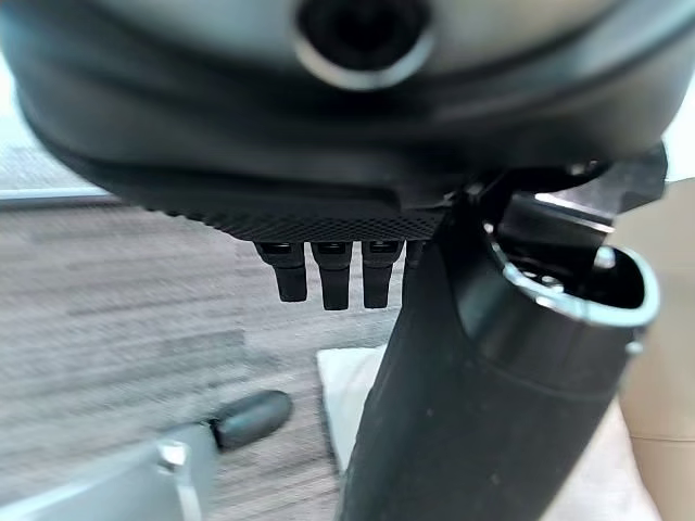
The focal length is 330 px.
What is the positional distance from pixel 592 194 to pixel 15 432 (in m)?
0.72

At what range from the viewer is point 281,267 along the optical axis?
15.2 cm

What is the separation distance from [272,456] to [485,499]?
1.837 ft

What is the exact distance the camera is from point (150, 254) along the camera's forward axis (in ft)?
1.77

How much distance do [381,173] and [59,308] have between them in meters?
0.65

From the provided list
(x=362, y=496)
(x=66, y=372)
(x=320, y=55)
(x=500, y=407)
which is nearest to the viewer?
(x=320, y=55)

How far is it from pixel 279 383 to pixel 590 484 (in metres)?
0.44

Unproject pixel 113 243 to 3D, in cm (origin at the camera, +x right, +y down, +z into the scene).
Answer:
(-40.1, -4.7, 53.0)

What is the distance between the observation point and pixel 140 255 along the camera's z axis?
53.7 centimetres

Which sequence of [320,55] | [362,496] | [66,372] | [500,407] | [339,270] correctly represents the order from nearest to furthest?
1. [320,55]
2. [500,407]
3. [362,496]
4. [339,270]
5. [66,372]

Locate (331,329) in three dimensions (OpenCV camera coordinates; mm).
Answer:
(-57, 102, 594)

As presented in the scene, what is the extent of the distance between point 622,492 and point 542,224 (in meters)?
0.41

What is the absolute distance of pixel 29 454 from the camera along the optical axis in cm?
46.5

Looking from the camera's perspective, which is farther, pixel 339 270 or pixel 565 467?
pixel 339 270

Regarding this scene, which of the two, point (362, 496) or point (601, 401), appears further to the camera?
point (362, 496)

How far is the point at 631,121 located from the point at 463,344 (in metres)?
0.04

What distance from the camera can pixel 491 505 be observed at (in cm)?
7.1

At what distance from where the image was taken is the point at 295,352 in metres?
0.57

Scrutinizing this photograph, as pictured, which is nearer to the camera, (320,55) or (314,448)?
(320,55)

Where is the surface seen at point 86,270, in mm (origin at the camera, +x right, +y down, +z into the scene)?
(-433, -4, 516)

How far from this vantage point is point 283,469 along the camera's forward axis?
0.54 metres

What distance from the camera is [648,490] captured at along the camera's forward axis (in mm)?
332

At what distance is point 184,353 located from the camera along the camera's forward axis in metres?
0.53
